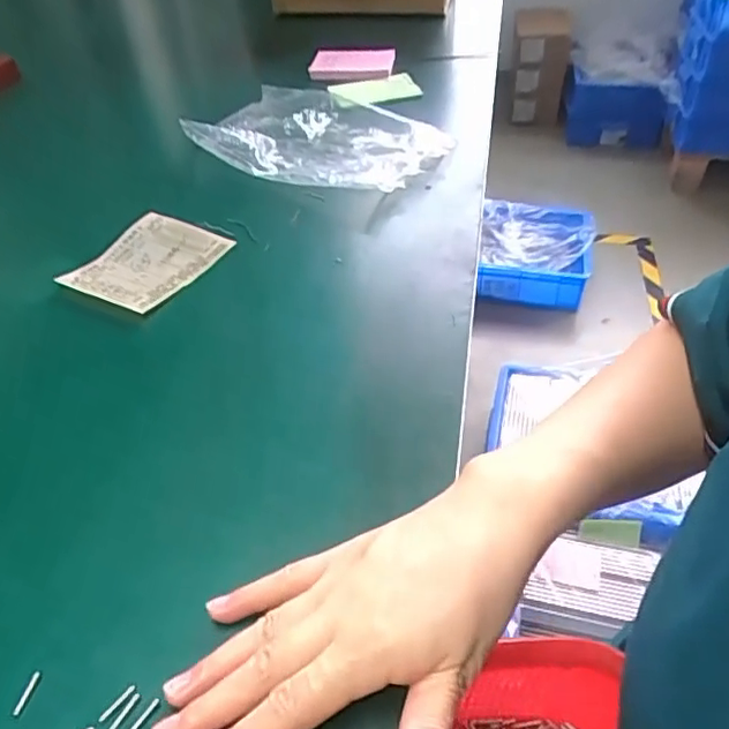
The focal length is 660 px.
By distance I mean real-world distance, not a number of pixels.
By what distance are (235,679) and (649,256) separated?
1.81 metres

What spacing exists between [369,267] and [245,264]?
0.10 meters

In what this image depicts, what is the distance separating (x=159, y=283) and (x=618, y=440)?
35.0 centimetres

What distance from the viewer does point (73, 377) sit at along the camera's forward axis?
16.84 inches

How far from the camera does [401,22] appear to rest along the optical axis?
97.5 cm

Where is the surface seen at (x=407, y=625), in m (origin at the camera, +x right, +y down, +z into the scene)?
(0.017, 0.101, 0.253)

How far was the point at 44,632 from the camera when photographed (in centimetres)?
30.0

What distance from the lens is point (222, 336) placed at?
1.499ft

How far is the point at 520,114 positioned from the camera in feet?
7.92

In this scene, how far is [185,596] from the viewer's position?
31.5 centimetres

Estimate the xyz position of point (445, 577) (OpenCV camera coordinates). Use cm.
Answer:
(3.2, 8.4, 25.9)

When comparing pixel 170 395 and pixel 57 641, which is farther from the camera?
pixel 170 395

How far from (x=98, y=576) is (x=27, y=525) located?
0.06 m

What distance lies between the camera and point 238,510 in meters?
0.36

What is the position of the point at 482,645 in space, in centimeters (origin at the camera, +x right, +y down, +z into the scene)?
(4.8, 11.3, 26.4)

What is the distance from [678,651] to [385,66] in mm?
729

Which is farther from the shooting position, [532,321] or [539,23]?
[539,23]

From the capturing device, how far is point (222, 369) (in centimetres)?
43.4

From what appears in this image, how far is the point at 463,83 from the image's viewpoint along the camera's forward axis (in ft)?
2.52

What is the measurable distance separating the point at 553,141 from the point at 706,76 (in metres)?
0.70

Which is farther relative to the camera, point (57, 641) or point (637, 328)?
point (637, 328)

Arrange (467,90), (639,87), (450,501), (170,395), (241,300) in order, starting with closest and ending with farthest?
1. (450,501)
2. (170,395)
3. (241,300)
4. (467,90)
5. (639,87)

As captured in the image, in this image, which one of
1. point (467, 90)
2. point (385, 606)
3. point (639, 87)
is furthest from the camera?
point (639, 87)
